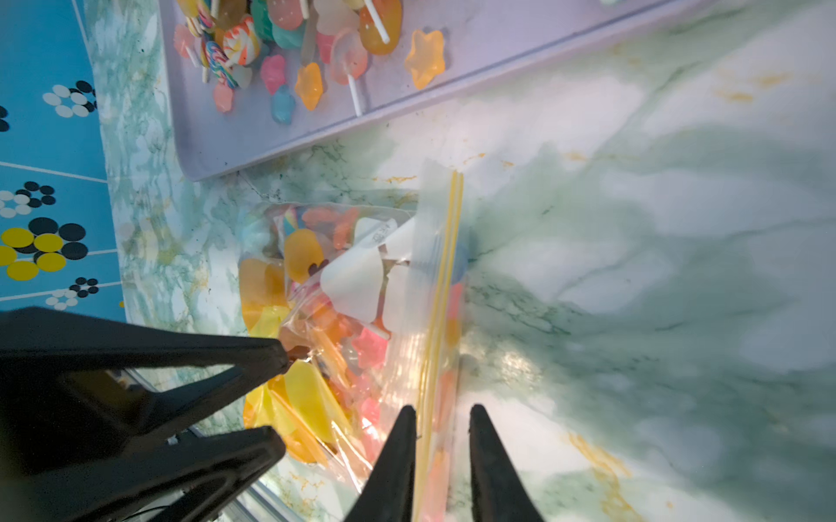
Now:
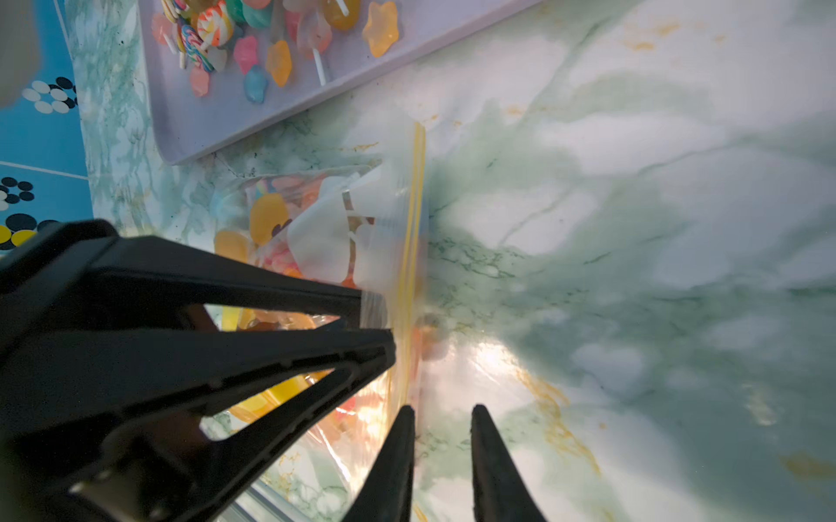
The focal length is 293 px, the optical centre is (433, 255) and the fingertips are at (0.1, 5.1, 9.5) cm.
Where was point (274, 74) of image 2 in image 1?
[303, 96]
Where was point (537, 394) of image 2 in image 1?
[593, 461]
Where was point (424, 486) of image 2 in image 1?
out of view
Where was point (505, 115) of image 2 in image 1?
[565, 160]
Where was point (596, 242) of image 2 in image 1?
[671, 308]
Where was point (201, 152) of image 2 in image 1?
[225, 171]
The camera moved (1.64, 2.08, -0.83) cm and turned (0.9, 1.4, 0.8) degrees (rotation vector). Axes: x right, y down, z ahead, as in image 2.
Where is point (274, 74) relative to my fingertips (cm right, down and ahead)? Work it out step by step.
In image 1: (303, 96)
Lens distortion: small
With the camera's turn undone = (303, 96) rotated by (-0.9, -1.4, -0.8) degrees = (293, 102)
Disparity in y = 102 - 74 = 28 px
Pixels from centre = 102 - 255 = -153 px
Depth = (focal length * move down - pixels from centre * move ahead) / disparity = (293 * 2.08 - (-153) * (-0.83)) / 28 = (609.44 - 126.99) / 28 = 482.45 / 28 = 17.2 cm
Right of the camera: about -9.5 cm
Down from the camera: about -10.0 cm
Offset = (right, down, depth) - fingertips = (-9.5, -10.0, 17.2) - (0.1, 5.1, 9.5) = (-9.6, -15.1, 7.7) cm
Between the fingers? no
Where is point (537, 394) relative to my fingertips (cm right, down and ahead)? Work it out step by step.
In image 1: (593, 461)
Lens distortion: small
With the camera's turn undone = (593, 461) rotated by (-0.9, -1.4, -0.8) degrees = (588, 463)
Disparity in y = 463 - 394 = 69 px
Pixels from centre = 463 - 255 = 208 px
Depth = (focal length * move down - pixels from centre * move ahead) / disparity = (293 * 2.08 - 208 * (-0.83)) / 69 = (609.44 - (-172.64)) / 69 = 782.08 / 69 = 11.3 cm
Right of the camera: about 4.0 cm
Down from the camera: about 5.0 cm
Offset = (right, down, depth) - fingertips = (4.0, 5.0, 11.3) - (0.1, 5.1, 9.5) = (3.9, -0.1, 1.8) cm
Between the fingers? no
